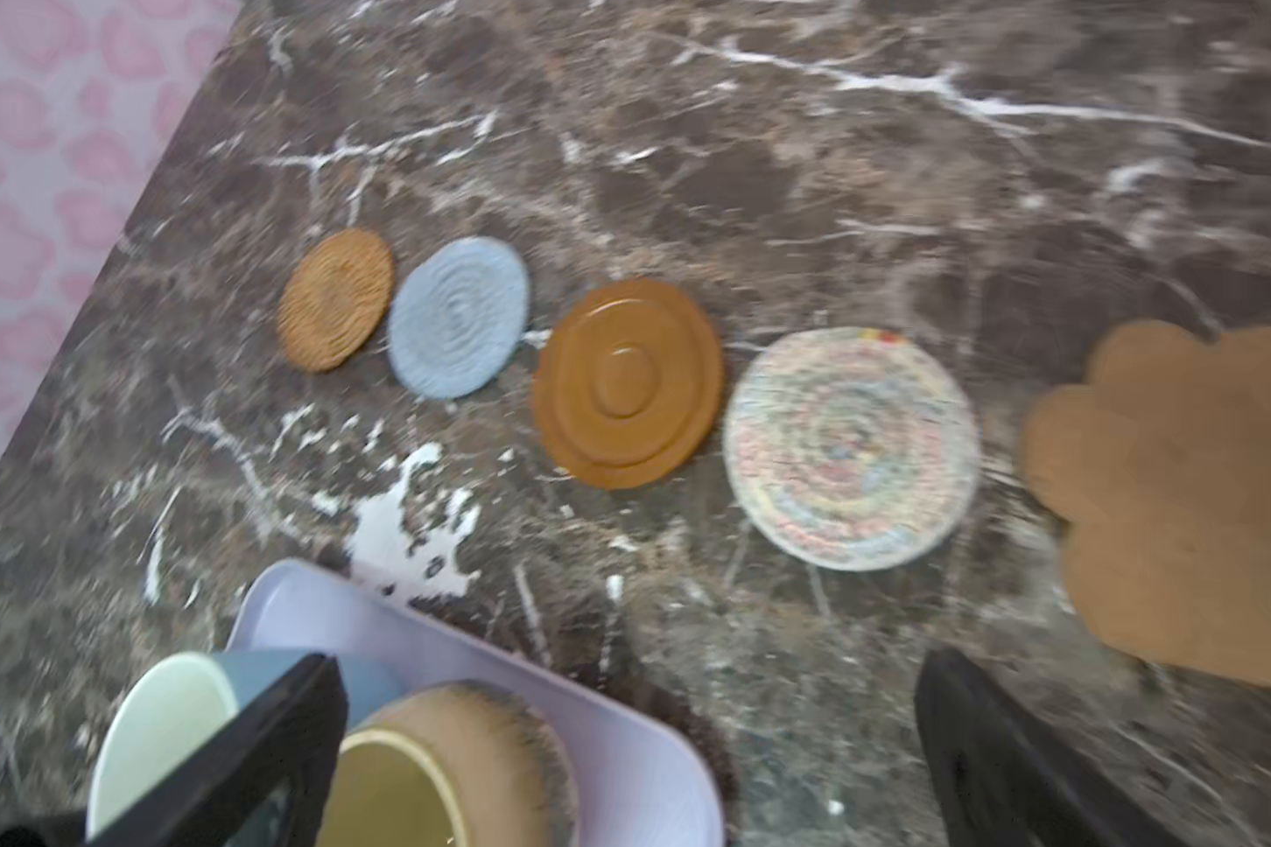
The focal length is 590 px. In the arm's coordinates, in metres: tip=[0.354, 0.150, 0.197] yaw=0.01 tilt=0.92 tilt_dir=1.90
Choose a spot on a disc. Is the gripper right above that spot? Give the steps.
Disc: at (852, 429)
Spot straight below the gripper: (791, 632)
Error right in the image ~ 0.037 m
Error up in the image ~ 0.079 m
Image right, in the arm's axes = (cos(yaw), sin(yaw)) = (cos(0.01), sin(0.01)) = (1.000, 0.010)
Image up, in the arm's axes = (-sin(yaw), cos(yaw)) = (-0.010, 1.000)
Move = error right * image right + error up * image up = 0.037 * (1.000, 0.010) + 0.079 * (-0.010, 1.000) = (0.036, 0.079) m
Target = tip + move = (0.354, 0.150) + (0.036, 0.079) = (0.390, 0.229) m
Distance to move = sqrt(0.036**2 + 0.079**2) = 0.087 m
Lined up (within 0.02 m)? 0.087 >= 0.02, so no
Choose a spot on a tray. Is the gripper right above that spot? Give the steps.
Tray: at (653, 822)
Spot straight below the gripper: (791, 632)
Error right in the image ~ -0.065 m
Error up in the image ~ -0.069 m
Image right, in the arm's axes = (cos(yaw), sin(yaw)) = (cos(0.01), sin(0.01)) = (1.000, 0.010)
Image up, in the arm's axes = (-sin(yaw), cos(yaw)) = (-0.010, 1.000)
Move = error right * image right + error up * image up = -0.065 * (1.000, 0.010) + (-0.069) * (-0.010, 1.000) = (-0.064, -0.070) m
Target = tip + move = (0.354, 0.150) + (-0.064, -0.070) = (0.290, 0.080) m
Distance to move = sqrt((-0.064)**2 + (-0.070)**2) = 0.095 m
Lined up (within 0.02 m)? 0.095 >= 0.02, so no
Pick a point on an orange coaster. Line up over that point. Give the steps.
Orange coaster: at (629, 363)
Spot straight below the gripper: (791, 632)
Error right in the image ~ -0.071 m
Error up in the image ~ 0.124 m
Image right, in the arm's axes = (cos(yaw), sin(yaw)) = (cos(0.01), sin(0.01)) = (1.000, 0.010)
Image up, in the arm's axes = (-sin(yaw), cos(yaw)) = (-0.010, 1.000)
Move = error right * image right + error up * image up = -0.071 * (1.000, 0.010) + 0.124 * (-0.010, 1.000) = (-0.072, 0.123) m
Target = tip + move = (0.354, 0.150) + (-0.072, 0.123) = (0.282, 0.273) m
Distance to move = sqrt((-0.072)**2 + 0.123**2) = 0.143 m
Lined up to begin with (within 0.02 m)? 0.143 >= 0.02, so no
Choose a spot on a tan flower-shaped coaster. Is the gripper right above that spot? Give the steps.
Tan flower-shaped coaster: at (1248, 502)
Spot straight below the gripper: (791, 632)
Error right in the image ~ 0.165 m
Error up in the image ~ 0.040 m
Image right, in the arm's axes = (cos(yaw), sin(yaw)) = (cos(0.01), sin(0.01)) = (1.000, 0.010)
Image up, in the arm's axes = (-sin(yaw), cos(yaw)) = (-0.010, 1.000)
Move = error right * image right + error up * image up = 0.165 * (1.000, 0.010) + 0.040 * (-0.010, 1.000) = (0.165, 0.042) m
Target = tip + move = (0.354, 0.150) + (0.165, 0.042) = (0.519, 0.192) m
Distance to move = sqrt(0.165**2 + 0.042**2) = 0.170 m
Lined up (within 0.02 m)? 0.170 >= 0.02, so no
